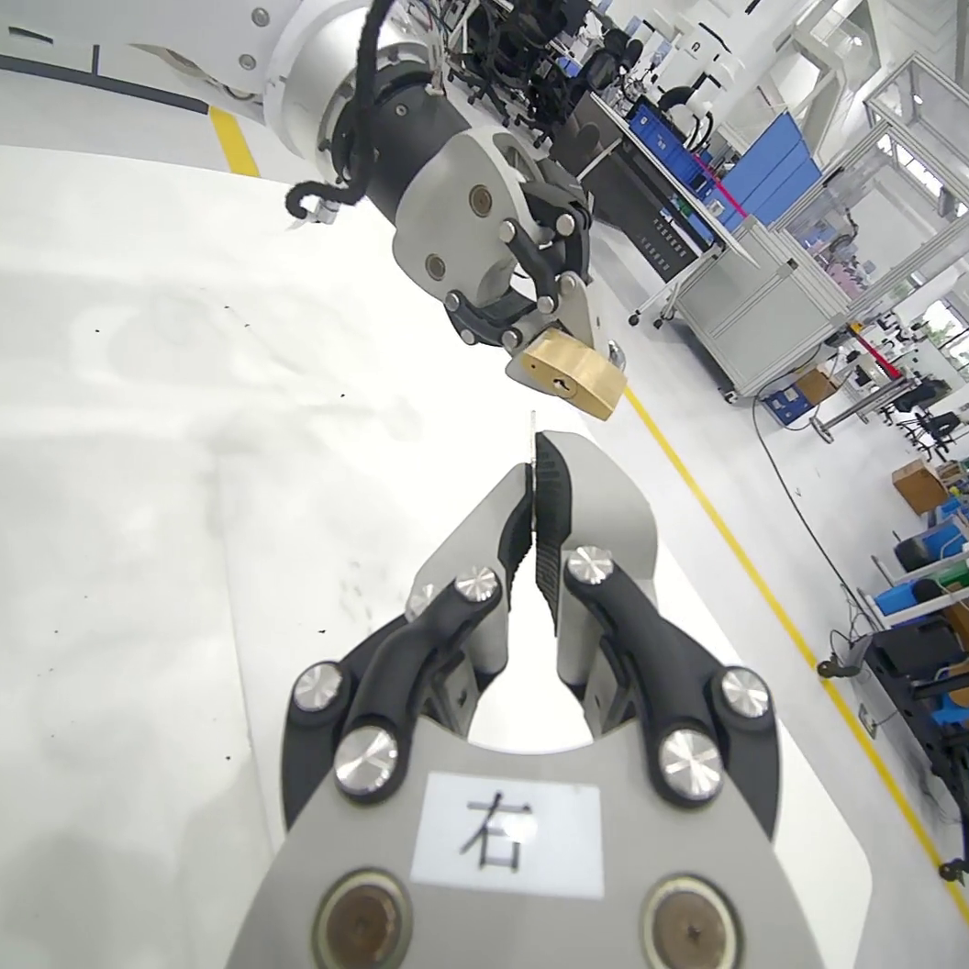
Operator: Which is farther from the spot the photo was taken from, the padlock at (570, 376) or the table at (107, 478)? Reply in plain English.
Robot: For the padlock at (570, 376) versus the table at (107, 478), the deeper object is the table.
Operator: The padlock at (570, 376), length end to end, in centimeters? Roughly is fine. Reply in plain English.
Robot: The physical length of the padlock at (570, 376) comes to roughly 5 cm.
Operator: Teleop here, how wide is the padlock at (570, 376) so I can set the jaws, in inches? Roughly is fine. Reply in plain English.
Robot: Edge to edge, the padlock at (570, 376) spans 1 in.
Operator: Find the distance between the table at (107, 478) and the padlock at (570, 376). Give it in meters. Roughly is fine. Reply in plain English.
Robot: The segment joining the table at (107, 478) and the padlock at (570, 376) has a length of 0.29 m.
